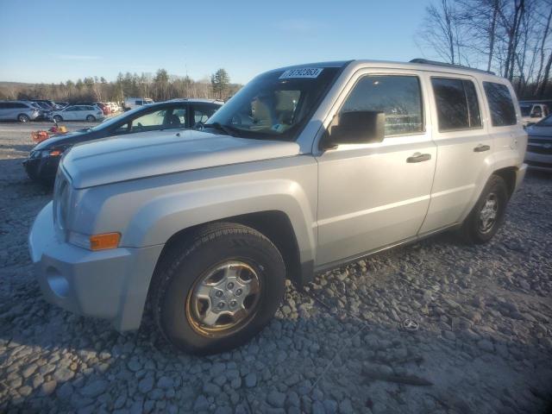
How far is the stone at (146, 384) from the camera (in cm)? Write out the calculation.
Endpoints: (146, 375), (146, 393)
Actual size ≈ 10.8 cm
Size in the image = 393 - 375 = 18 px
Focal length ≈ 320 px
Depth = focal length * actual size / size in the image = 320 * 10.8 / 18 = 192.0 cm
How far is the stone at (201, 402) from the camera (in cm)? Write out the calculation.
Endpoints: (201, 394), (201, 412)
Actual size ≈ 10.1 cm
Size in the image = 412 - 394 = 18 px
Depth = focal length * actual size / size in the image = 320 * 10.1 / 18 = 179.6 cm
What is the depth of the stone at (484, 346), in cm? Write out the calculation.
Endpoints: (477, 342), (494, 350)
Actual size ≈ 13.3 cm
Size in the image = sqrt((494 - 477)^2 + (350 - 342)^2) = 19 px
Depth = focal length * actual size / size in the image = 320 * 13.3 / 19 = 224.0 cm
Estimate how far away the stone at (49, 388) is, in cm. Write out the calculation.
Endpoints: (40, 391), (57, 383)
Actual size ≈ 11.0 cm
Size in the image = sqrt((57 - 40)^2 + (391 - 383)^2) = 19 px
Depth = focal length * actual size / size in the image = 320 * 11.0 / 19 = 185.3 cm
